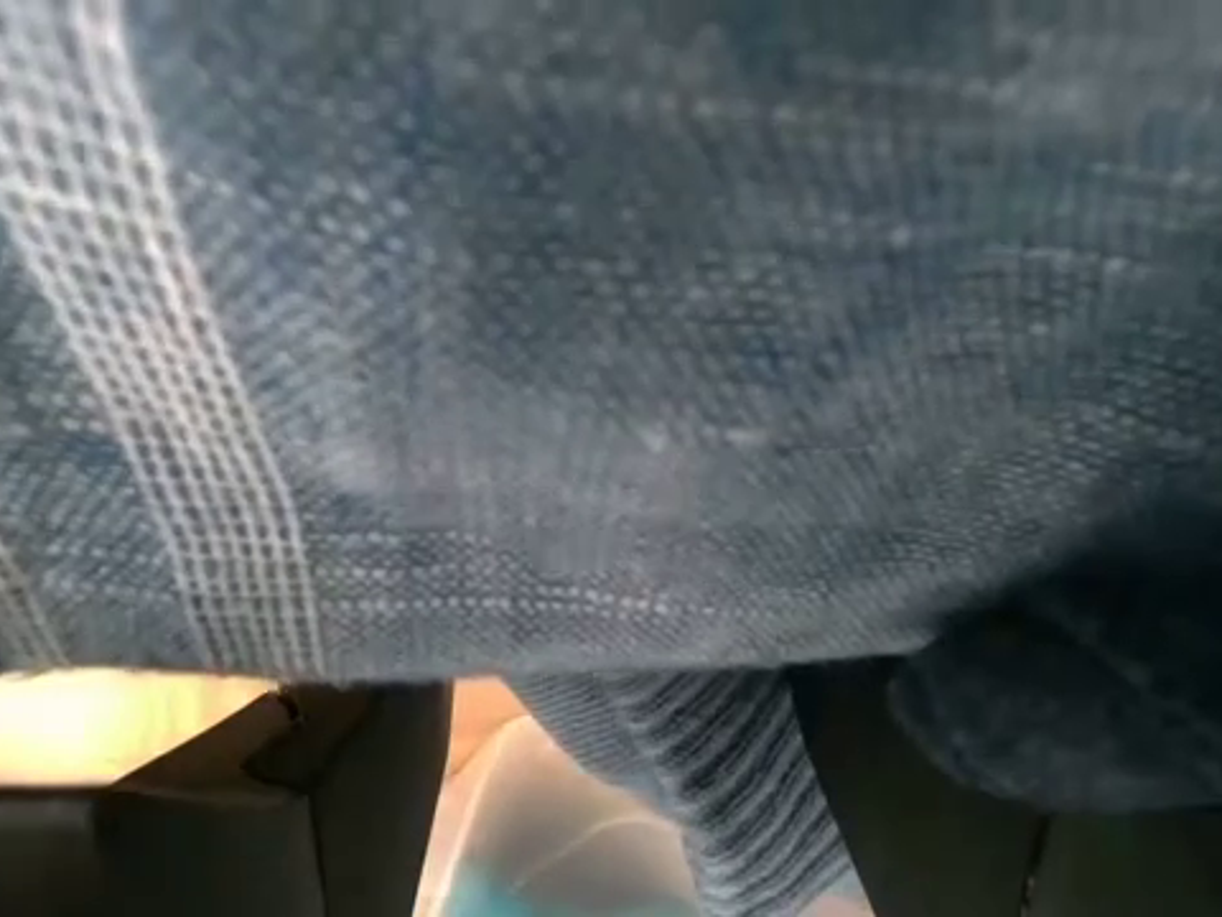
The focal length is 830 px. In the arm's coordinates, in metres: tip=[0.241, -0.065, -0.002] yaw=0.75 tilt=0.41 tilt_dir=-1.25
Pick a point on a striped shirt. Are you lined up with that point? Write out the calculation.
Striped shirt: at (665, 760)
Where the gripper would land: (615, 611)
Offset right in the picture: about 0.008 m
Offset up in the picture: about 0.001 m
Picture right, in the arm's axes = (cos(yaw), sin(yaw)) = (cos(0.75), sin(0.75)) = (0.732, 0.682)
Picture up, in the arm's axes = (-sin(yaw), cos(yaw)) = (-0.682, 0.732)
Move = offset right * picture right + offset up * picture up = 0.008 * (0.732, 0.682) + 0.001 * (-0.682, 0.732) = (0.005, 0.006) m
Goal = tip + move = (0.241, -0.065) + (0.005, 0.006) = (0.246, -0.059) m
Length of the move = sqrt(0.005^2 + 0.006^2) = 0.008 m
Lined up (within 0.02 m)? 0.008 < 0.02, so yes
